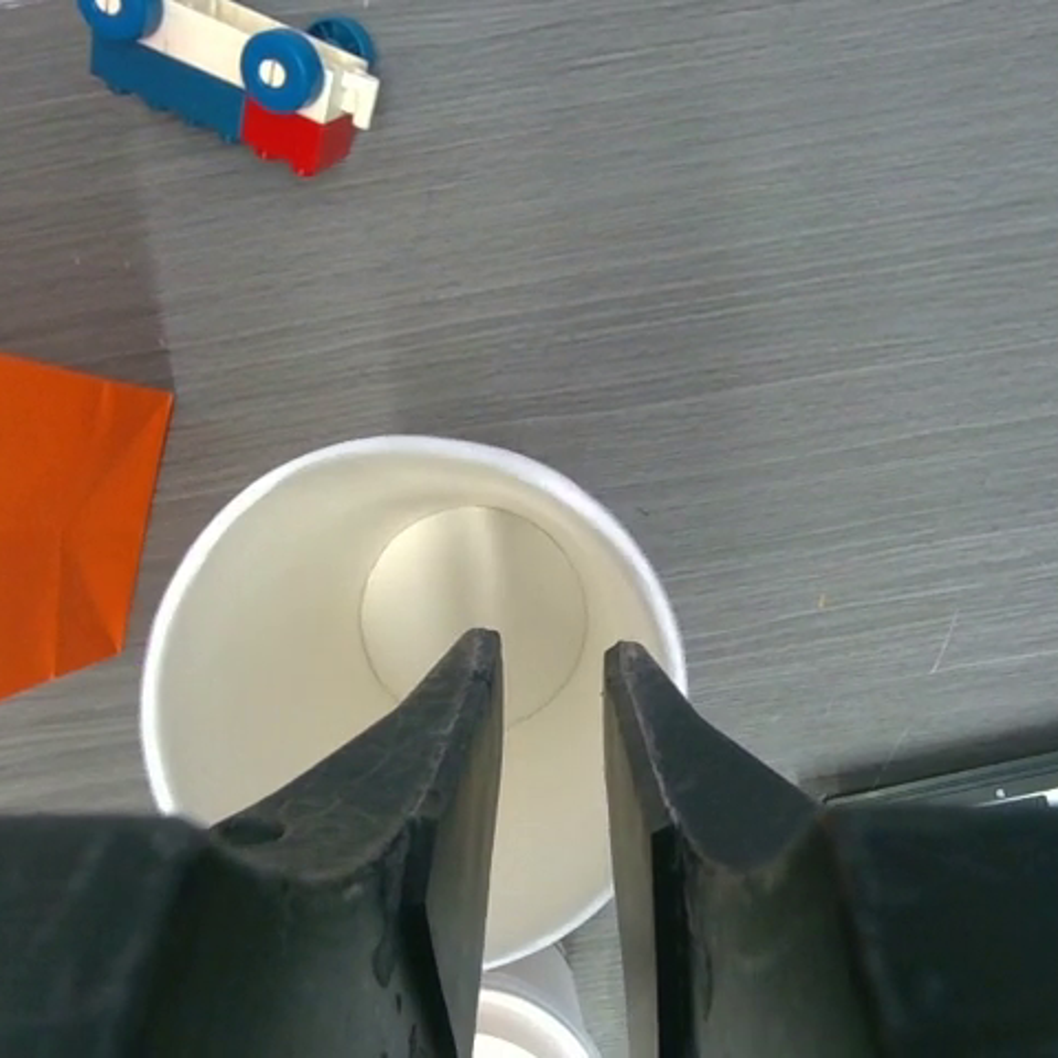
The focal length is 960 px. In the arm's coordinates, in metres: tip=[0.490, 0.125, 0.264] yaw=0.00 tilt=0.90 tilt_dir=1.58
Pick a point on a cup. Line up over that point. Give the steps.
Cup: at (322, 616)
Where the gripper would land: (566, 599)
Offset right in the image ≈ -0.058 m
Offset up in the image ≈ 0.002 m
Image right, in the arm's axes = (cos(yaw), sin(yaw)) = (cos(0.00), sin(0.00)) = (1.000, 0.000)
Image up, in the arm's axes = (-sin(yaw), cos(yaw)) = (0.000, 1.000)
Move = offset right × image right + offset up × image up = -0.058 × (1.000, 0.000) + 0.002 × (0.000, 1.000) = (-0.058, 0.002) m
Goal = tip + move = (0.490, 0.125) + (-0.058, 0.002) = (0.432, 0.127) m
Distance to move = √((-0.058)² + 0.002²) = 0.058 m
Lined up to begin with (within 0.02 m)? 0.058 ≥ 0.02, so no
